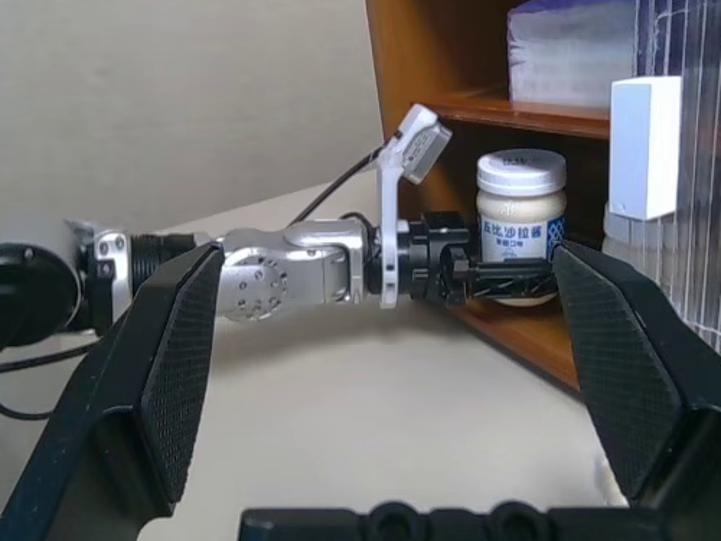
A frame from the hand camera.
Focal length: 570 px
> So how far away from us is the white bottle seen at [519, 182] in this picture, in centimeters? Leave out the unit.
34.7
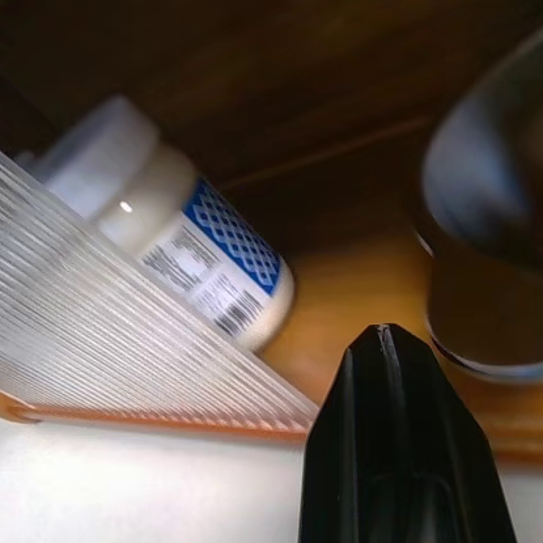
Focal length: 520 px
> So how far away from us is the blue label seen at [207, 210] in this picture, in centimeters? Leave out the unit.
18.5
